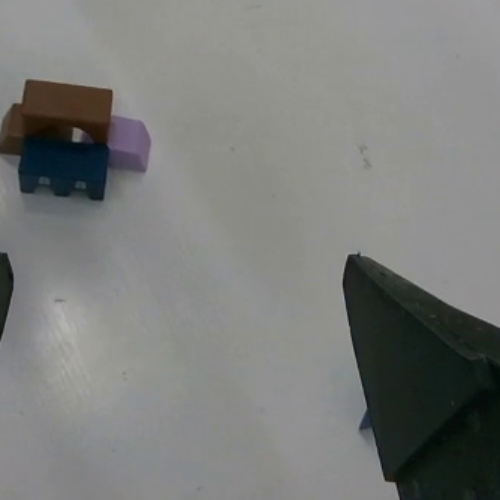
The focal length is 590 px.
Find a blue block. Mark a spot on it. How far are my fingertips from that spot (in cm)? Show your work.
Where the fingertips would meet: pixel (174, 269), depth ≈ 14.9 cm
Blue block: pixel (65, 168), depth ≈ 40.2 cm
Ahead = object depth − fingertip depth = 40.2 − 14.9 = 25.3 cm
Right of the fingertips ≈ -8.5 cm
Down from the fingertips ≈ -3.6 cm
Total distance = √(ahead² + right² + down²) = √(25.3² + (-8.5)² + (-3.6)²) = 26.9 cm
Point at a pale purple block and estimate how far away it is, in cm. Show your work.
Pixel: (129, 144)
Opposite edges: (124, 170), (133, 118)
Size in the image = √((133 − 124)² + (170 − 118)²) = 53 px
True size ≈ 3.9 cm
Distance from the camera = focal length × true size / size in the image = 590 × 3.9 / 53 = 43.4 cm
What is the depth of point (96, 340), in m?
0.381
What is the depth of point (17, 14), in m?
0.490
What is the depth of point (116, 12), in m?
0.511
